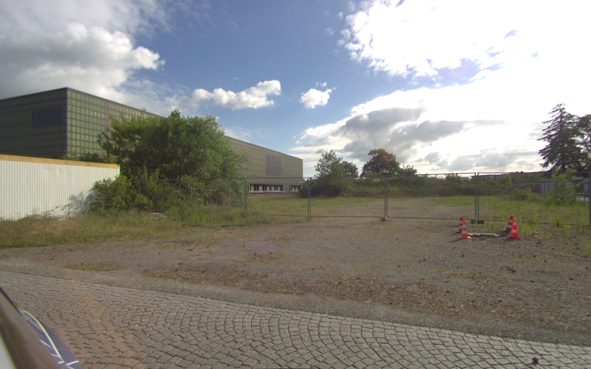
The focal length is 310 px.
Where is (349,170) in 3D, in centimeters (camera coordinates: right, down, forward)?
(1490, -330, 7797)

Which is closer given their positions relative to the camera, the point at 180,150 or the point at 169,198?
the point at 169,198

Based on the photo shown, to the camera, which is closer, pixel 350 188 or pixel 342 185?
pixel 342 185

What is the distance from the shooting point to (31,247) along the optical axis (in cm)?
821

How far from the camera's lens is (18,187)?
11533 millimetres

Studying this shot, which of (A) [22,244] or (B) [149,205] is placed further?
(B) [149,205]

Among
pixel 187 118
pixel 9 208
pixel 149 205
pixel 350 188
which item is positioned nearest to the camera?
pixel 9 208

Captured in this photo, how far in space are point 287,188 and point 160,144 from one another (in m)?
55.1

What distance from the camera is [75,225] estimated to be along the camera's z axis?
1053 cm

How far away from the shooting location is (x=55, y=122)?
27503 millimetres

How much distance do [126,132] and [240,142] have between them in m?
35.0

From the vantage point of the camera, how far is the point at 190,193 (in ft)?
63.6

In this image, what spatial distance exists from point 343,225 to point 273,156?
5849 cm

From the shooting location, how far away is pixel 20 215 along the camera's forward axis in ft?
37.8

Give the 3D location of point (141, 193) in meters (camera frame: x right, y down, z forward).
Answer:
(-8.15, 0.53, 16.71)

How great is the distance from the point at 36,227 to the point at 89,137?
74.5 ft

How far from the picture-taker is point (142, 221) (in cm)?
1302

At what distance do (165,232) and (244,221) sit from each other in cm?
333

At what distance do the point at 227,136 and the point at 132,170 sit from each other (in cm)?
763

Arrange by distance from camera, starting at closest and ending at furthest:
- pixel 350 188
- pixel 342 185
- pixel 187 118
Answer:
pixel 187 118 → pixel 342 185 → pixel 350 188

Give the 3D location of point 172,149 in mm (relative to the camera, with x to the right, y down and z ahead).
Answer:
(-7816, -2171, 20336)

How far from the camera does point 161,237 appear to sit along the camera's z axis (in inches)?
373

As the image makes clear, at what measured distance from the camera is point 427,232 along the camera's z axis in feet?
31.8
